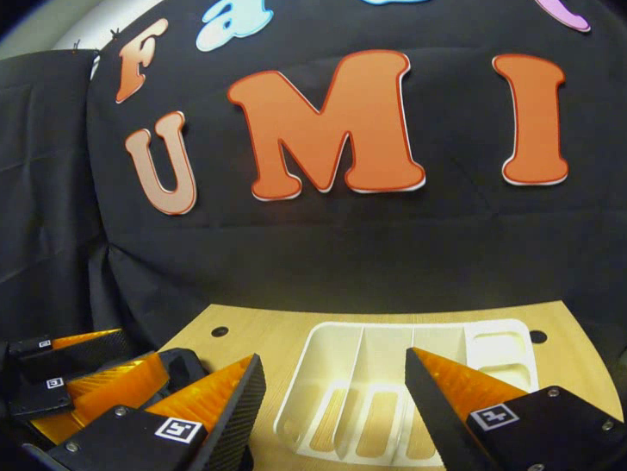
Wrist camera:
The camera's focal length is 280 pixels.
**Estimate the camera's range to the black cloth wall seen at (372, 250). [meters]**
0.589

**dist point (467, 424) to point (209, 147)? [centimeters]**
67.0

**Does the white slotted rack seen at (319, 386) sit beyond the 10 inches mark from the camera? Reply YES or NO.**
YES

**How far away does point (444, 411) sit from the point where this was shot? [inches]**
3.1

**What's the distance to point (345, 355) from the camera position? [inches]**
18.0

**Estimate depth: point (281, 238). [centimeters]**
64.4

